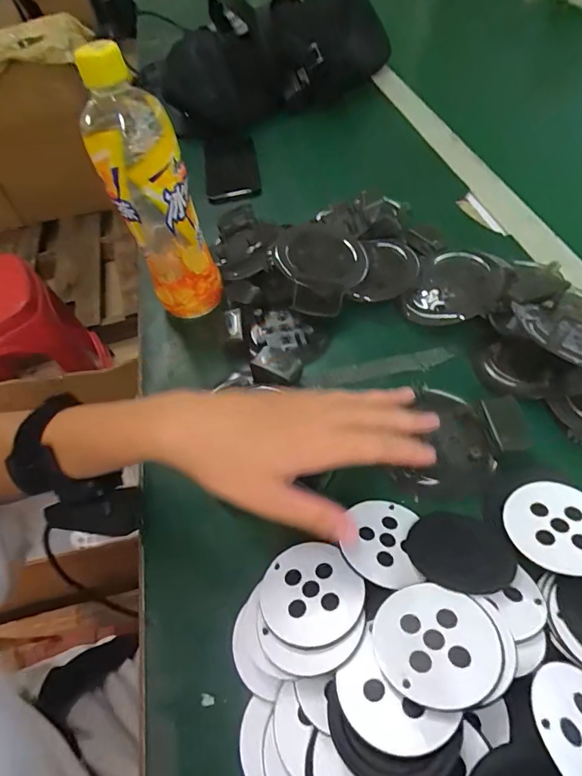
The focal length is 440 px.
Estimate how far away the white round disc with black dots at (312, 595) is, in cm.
26.5
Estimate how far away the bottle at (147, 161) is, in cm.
37.8
